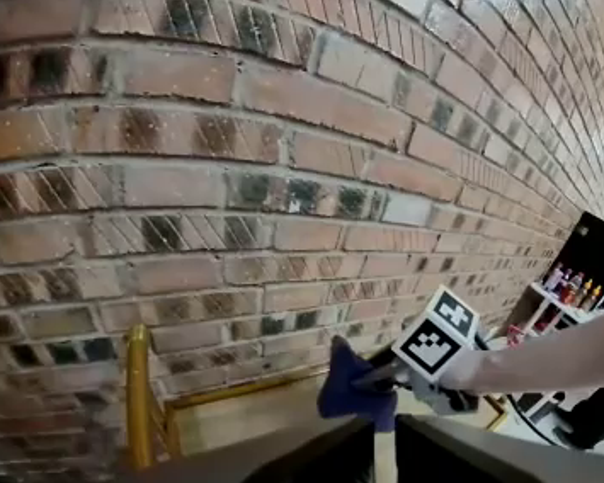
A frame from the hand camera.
(1) What is the distance between the camera and the spot at x=147, y=339? I need it in centimeters.
Solution: roughly 34.5 centimetres
(2) From the camera, how far is the cloth at pixel x=344, y=381? I need it in centimeters.
Solution: roughly 32.1 centimetres
(3) Distance of the spot at x=450, y=123 from the lens? I need it in centimeters.
Solution: roughly 38.5 centimetres
